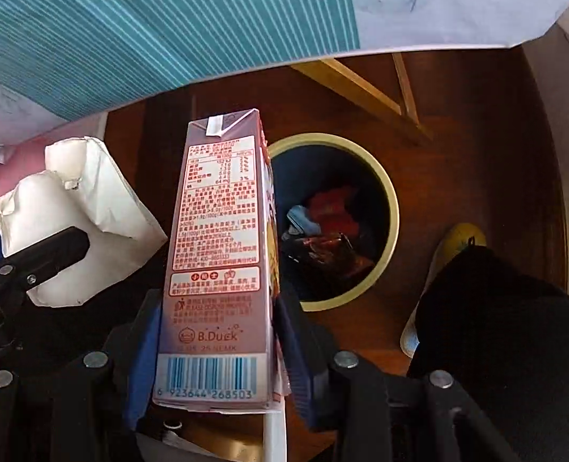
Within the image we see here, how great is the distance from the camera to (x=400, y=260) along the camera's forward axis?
627 mm

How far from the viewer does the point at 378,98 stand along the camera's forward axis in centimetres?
44.5

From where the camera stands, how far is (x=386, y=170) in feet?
2.138

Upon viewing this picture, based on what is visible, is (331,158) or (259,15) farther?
(331,158)

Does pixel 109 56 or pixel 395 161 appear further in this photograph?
pixel 395 161

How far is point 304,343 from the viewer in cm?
9.0

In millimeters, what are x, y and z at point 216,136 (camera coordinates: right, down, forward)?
(-32, -45, 149)

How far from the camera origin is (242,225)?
12.3 centimetres

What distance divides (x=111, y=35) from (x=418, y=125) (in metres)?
0.563

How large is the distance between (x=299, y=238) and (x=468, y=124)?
1.482 ft

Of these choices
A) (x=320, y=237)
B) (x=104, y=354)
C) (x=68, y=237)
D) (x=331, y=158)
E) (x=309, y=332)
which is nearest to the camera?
(x=104, y=354)

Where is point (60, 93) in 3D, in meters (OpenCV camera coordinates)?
(-0.142, -0.089, 0.162)

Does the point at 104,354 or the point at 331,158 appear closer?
the point at 104,354

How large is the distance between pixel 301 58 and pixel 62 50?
13.0cm

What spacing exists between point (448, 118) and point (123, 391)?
74.5 cm

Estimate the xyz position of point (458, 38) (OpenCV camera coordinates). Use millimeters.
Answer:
(95, -94, 130)

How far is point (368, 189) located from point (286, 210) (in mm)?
177

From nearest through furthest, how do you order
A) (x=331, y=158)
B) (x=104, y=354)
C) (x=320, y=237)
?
1. (x=104, y=354)
2. (x=331, y=158)
3. (x=320, y=237)

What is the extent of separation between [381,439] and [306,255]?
542 mm

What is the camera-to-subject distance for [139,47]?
135mm

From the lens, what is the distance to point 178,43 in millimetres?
137

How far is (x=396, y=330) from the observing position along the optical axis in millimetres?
612

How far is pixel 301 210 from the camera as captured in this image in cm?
60.6
